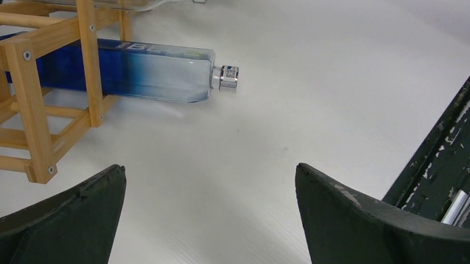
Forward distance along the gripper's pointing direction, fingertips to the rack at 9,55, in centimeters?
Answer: 9.9
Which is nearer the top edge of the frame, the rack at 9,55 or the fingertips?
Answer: the rack at 9,55
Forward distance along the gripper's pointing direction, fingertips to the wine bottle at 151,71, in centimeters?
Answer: 21.0
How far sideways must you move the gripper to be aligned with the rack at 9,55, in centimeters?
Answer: left by 14.6
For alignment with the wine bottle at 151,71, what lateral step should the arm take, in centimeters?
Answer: left by 7.3
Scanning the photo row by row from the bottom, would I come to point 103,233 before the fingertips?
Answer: yes
